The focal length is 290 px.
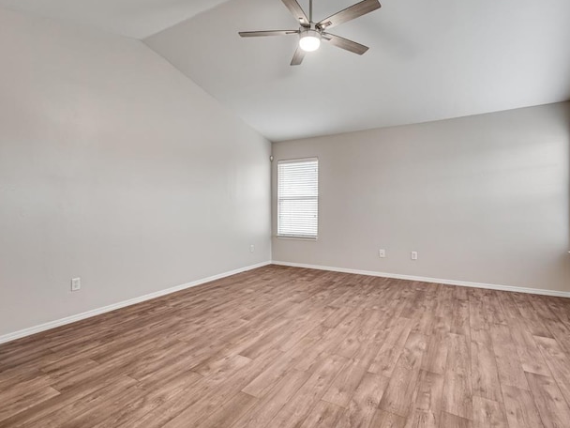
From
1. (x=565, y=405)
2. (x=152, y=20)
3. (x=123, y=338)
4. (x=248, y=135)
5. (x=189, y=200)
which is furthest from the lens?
(x=248, y=135)

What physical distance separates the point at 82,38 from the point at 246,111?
2377 mm

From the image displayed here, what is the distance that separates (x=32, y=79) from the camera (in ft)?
8.86

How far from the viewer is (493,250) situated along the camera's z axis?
4.14 meters

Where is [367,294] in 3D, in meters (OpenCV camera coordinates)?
(1.13, 1.10, 3.96)

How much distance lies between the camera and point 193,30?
334cm

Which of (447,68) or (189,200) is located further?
(189,200)

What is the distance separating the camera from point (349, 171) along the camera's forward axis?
206 inches

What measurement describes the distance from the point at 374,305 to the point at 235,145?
3.43m

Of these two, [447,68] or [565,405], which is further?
[447,68]

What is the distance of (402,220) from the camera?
4.77 metres

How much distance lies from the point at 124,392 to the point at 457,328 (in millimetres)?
2924

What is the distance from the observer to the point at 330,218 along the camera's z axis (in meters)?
5.42

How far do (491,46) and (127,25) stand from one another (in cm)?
389

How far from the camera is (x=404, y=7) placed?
2.64 m

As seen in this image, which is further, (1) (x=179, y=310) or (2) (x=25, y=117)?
(1) (x=179, y=310)

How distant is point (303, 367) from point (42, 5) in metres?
3.87

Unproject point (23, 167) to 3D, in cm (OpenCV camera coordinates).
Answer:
(-241, -43, 265)

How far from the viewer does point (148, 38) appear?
11.6 feet

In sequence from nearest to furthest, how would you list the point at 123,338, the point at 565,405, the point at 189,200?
the point at 565,405, the point at 123,338, the point at 189,200

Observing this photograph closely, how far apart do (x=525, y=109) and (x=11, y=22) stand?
19.4 feet

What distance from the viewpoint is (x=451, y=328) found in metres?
2.85

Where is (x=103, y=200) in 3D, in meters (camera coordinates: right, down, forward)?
(-2.05, -0.15, 3.24)
